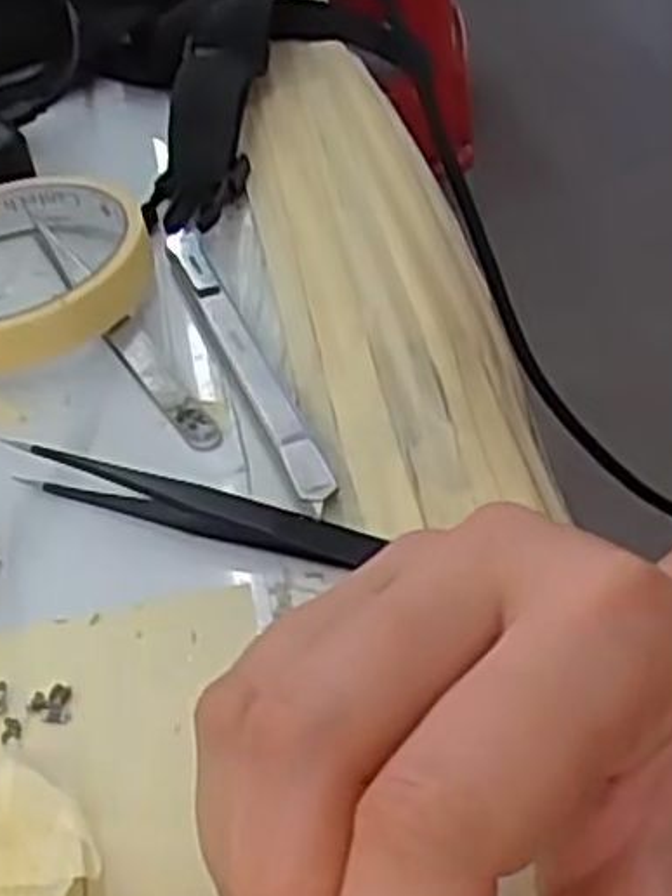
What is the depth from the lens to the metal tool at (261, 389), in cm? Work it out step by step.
Edges: (173, 234), (325, 503)
Real span across the view ≈ 9.0 cm
Span in the image = √((325 - 173)² + (503 - 234)²) = 309 px
Focal length ≈ 1160 px
Distance from the camera = focal length · real span / span in the image = 1160 · 9.0 / 309 = 33.8 cm
